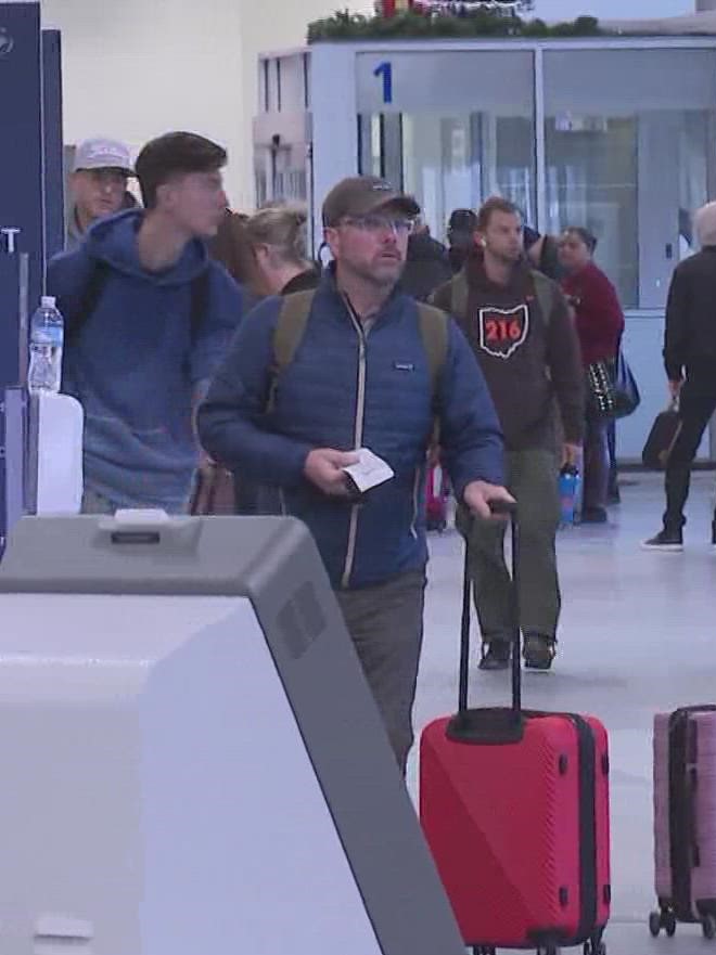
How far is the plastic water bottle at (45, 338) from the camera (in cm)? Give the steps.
Edge pixels: (47, 295), (43, 393)
Physical size ≈ 21.8 cm
Apparent size = sqrt((47 - 43)^2 + (393 - 295)^2) = 98 px
Focal length ≈ 7260 px
Distance from the camera = focal length * physical size / apparent size = 7260 * 21.8 / 98 = 1615.0 cm
